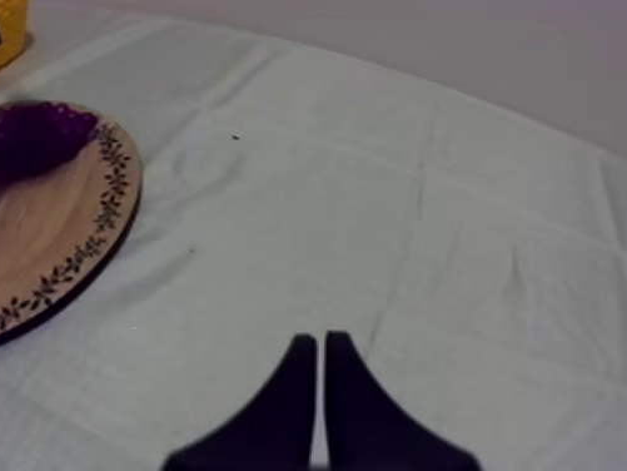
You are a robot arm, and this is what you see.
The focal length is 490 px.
Does this frame include the board? Answer yes or no.
Yes
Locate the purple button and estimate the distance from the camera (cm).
No purple button in this image
